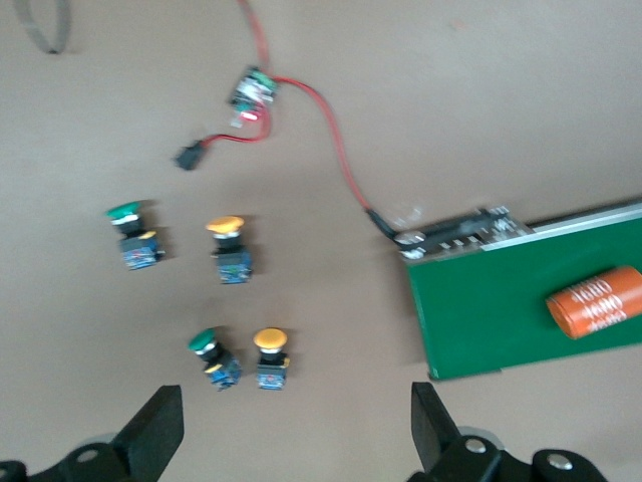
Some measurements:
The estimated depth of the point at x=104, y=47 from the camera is 42.7cm.
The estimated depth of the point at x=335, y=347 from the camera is 52.9cm.
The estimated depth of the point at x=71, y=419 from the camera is 59.9cm.
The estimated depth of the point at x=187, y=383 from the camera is 56.5cm.
